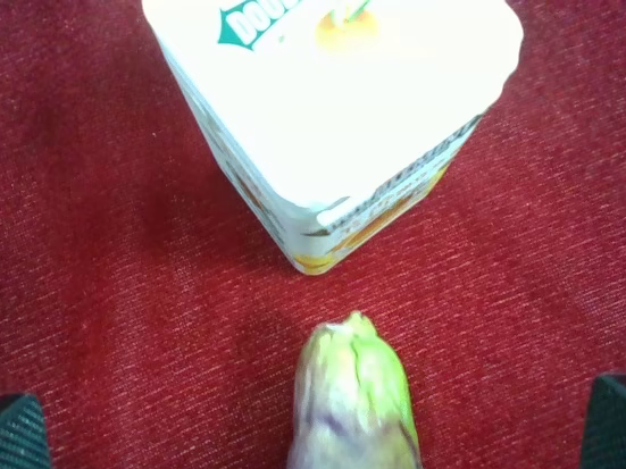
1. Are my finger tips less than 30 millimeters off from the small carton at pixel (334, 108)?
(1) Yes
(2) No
2
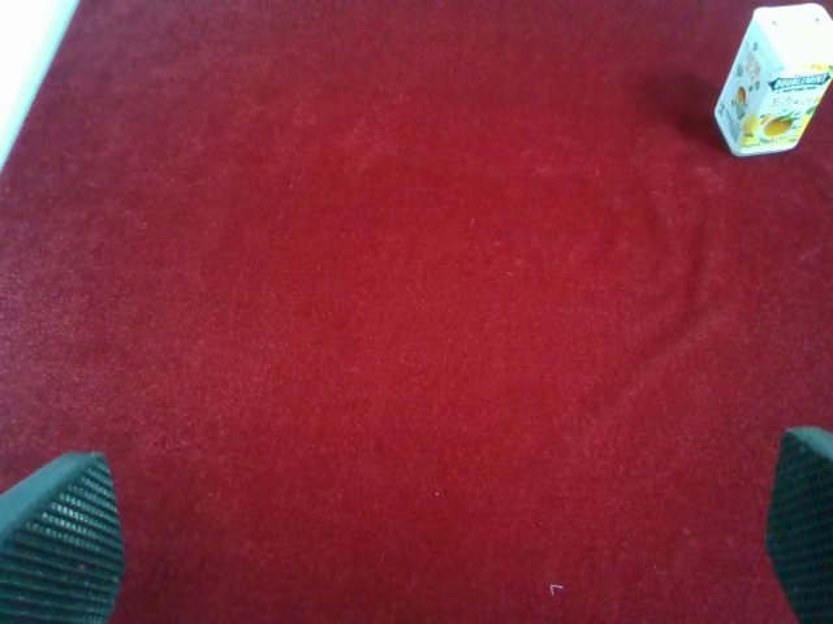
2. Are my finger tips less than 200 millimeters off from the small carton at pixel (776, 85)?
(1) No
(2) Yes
1
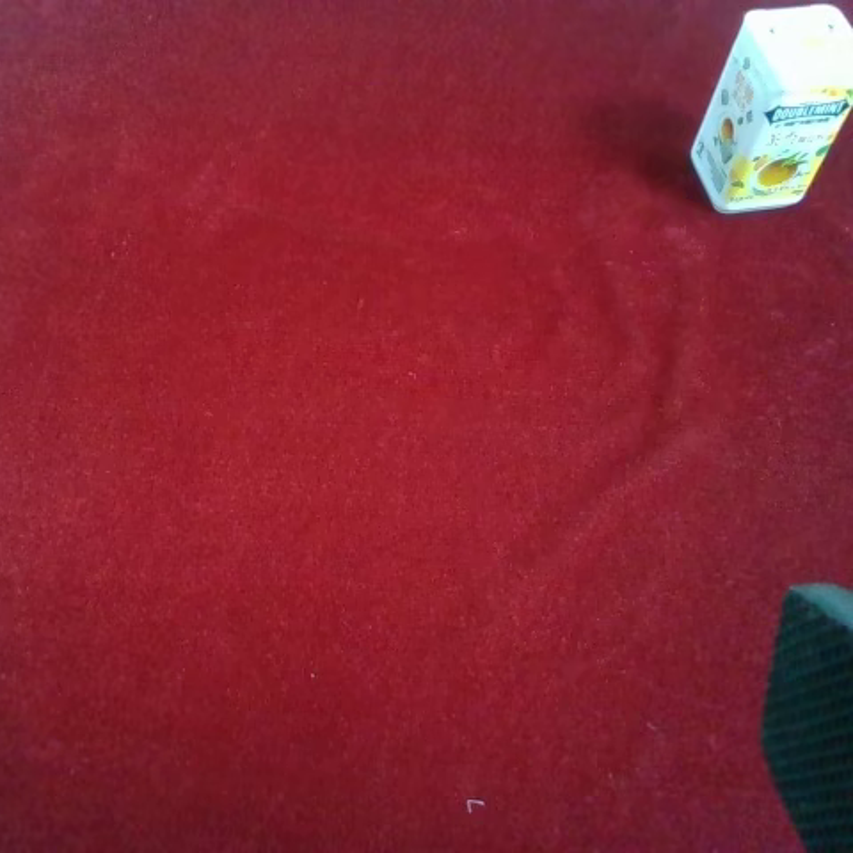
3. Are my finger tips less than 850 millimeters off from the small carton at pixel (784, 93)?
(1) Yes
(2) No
1
